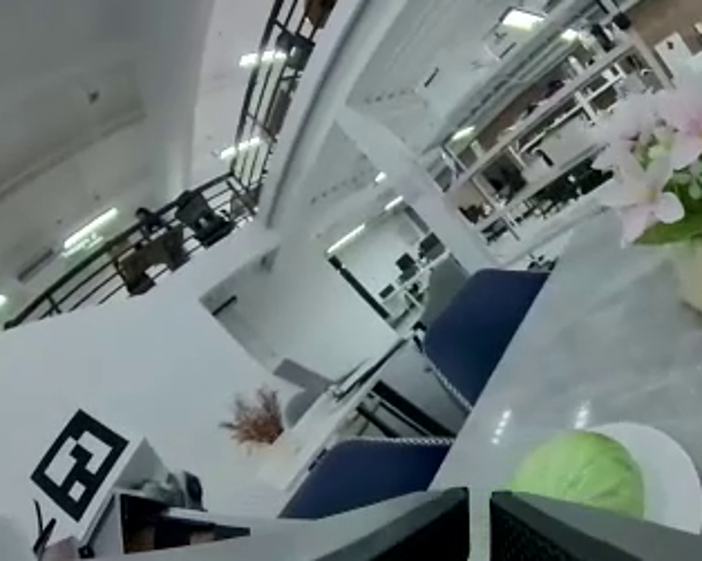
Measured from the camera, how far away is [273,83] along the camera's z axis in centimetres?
401.6

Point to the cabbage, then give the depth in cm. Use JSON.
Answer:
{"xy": [580, 468], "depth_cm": 14.2}

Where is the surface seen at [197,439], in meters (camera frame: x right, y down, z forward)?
(-1.223, 1.133, 2.492)

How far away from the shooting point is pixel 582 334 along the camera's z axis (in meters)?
0.341

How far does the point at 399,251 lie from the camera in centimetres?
705.7

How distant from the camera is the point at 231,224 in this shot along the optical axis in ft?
17.199

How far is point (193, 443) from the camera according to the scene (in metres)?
2.466

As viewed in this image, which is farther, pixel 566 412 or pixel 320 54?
pixel 320 54

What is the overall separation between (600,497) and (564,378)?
8.23 inches

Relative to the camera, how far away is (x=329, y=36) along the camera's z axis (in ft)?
8.551

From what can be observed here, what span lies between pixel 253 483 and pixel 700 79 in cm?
308.6

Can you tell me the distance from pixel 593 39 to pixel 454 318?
2.258 m

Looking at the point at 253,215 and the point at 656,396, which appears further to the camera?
the point at 253,215

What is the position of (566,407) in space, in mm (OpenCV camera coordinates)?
(203, 123, 266)

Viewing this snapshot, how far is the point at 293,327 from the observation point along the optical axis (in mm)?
5658

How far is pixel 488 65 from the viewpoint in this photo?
7.371 feet

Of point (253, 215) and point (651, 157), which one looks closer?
point (651, 157)

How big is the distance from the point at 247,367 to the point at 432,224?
6.628 ft
